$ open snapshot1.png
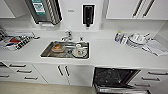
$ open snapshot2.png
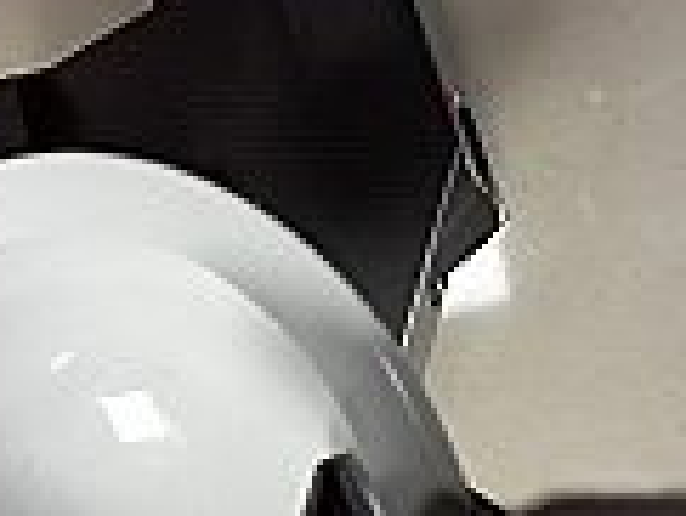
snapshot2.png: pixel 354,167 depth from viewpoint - 42.1 centimeters.
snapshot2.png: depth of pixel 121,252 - 14.9 centimeters.
